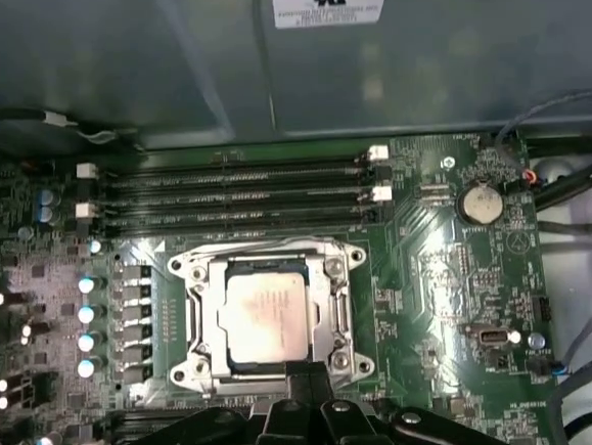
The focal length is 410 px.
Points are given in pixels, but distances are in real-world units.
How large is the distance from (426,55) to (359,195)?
8.4 centimetres

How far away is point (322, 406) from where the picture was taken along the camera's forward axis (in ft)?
0.384

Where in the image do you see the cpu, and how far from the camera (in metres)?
[264, 317], 0.201 metres

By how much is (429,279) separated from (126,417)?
0.550 ft

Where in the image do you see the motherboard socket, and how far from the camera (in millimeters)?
[191,322], 202 millimeters

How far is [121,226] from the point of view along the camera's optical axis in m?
0.210

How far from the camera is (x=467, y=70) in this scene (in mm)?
154

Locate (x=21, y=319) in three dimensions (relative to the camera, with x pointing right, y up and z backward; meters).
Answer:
(-0.144, -0.051, -0.207)

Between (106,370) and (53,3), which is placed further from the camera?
(106,370)

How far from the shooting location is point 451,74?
0.514ft

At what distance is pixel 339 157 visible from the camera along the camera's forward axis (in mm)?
215

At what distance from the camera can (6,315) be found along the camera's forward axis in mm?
205

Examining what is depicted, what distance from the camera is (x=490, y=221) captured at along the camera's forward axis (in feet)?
0.687

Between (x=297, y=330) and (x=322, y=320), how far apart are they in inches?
0.53

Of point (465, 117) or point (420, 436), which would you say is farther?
point (465, 117)

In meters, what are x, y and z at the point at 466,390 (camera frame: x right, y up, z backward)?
(0.086, -0.084, -0.205)

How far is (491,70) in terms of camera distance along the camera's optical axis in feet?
0.508

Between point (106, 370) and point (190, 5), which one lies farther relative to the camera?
point (106, 370)

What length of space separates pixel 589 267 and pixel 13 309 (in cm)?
31.1
